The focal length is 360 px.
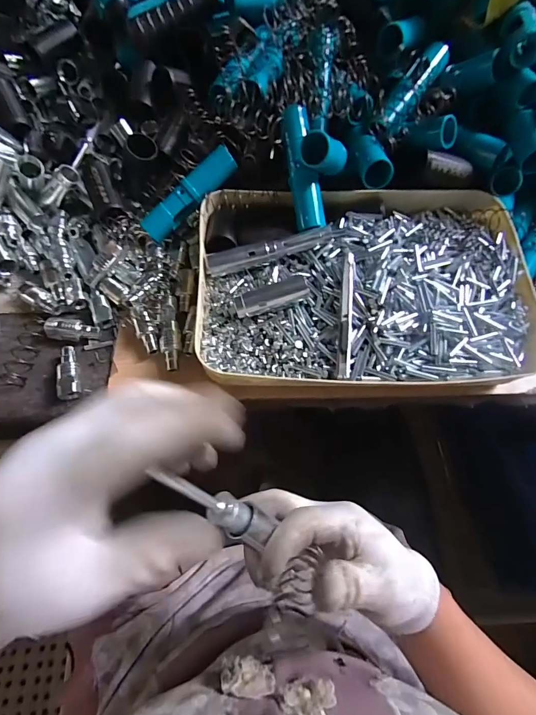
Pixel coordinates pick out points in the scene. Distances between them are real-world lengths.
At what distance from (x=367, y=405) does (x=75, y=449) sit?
292mm

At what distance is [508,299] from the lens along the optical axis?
0.344m

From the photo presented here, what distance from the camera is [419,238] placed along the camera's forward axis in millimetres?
365

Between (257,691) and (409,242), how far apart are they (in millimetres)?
384

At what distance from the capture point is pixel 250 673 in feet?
0.764

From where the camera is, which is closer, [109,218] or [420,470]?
[109,218]

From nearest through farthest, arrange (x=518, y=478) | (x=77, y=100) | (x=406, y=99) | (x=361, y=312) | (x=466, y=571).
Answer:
(x=361, y=312)
(x=406, y=99)
(x=77, y=100)
(x=518, y=478)
(x=466, y=571)

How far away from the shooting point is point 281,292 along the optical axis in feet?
1.085

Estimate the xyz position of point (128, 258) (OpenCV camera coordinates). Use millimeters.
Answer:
(-154, -109, 400)

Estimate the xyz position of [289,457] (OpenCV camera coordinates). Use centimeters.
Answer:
(5.6, 25.5, 91.8)

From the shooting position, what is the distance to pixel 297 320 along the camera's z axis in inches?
13.40

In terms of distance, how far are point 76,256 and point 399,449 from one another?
0.484 m

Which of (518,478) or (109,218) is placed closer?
(109,218)

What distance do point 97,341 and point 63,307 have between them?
5.3 centimetres

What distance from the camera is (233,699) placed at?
0.705 ft

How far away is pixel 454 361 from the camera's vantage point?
0.322 meters

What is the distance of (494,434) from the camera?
1.857ft

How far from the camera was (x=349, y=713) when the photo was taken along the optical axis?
8.13 inches

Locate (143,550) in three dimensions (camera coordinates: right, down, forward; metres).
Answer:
(-0.050, 0.078, 0.148)

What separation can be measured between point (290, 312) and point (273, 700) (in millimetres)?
279

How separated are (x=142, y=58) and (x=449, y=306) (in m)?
0.443

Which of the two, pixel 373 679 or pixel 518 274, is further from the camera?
pixel 518 274

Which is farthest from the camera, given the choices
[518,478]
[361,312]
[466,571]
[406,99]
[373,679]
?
[466,571]
